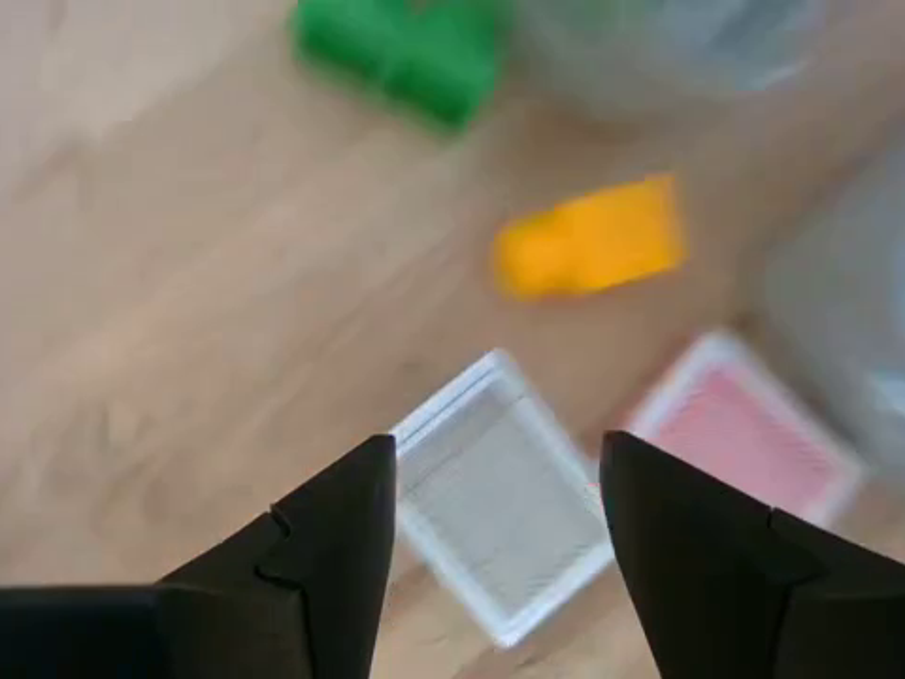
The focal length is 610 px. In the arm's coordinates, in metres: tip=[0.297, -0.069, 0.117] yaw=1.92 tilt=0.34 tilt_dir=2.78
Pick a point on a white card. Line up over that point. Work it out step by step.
White card: pixel (502, 500)
Spot straight below the gripper: (393, 369)
Error right in the image ≈ 0.035 m
Error up in the image ≈ -0.046 m
Image right, in the arm's axes = (cos(yaw), sin(yaw)) = (cos(1.92), sin(1.92)) = (-0.342, 0.940)
Image up, in the arm's axes = (-sin(yaw), cos(yaw)) = (-0.940, -0.342)
Move = error right × image right + error up × image up = 0.035 × (-0.342, 0.940) + (-0.046) × (-0.940, -0.342) = (0.031, 0.049) m
Goal = tip + move = (0.297, -0.069) + (0.031, 0.049) = (0.328, -0.020) m
Length of the move = √(0.031² + 0.049²) = 0.058 m
Lined up already (within 0.02 m)? 0.058 ≥ 0.02, so no
